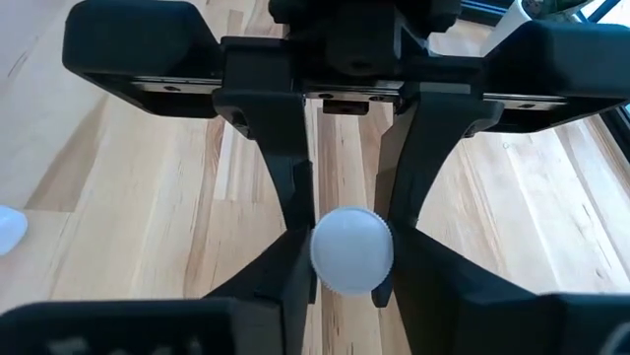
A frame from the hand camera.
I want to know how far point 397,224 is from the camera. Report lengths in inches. 4.0 inches
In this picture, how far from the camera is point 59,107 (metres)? 0.263 metres
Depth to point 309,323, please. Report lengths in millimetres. 224 millimetres
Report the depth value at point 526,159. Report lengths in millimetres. 364 millimetres
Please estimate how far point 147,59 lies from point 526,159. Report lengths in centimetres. 39.6 centimetres
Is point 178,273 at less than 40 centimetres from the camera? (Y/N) Y
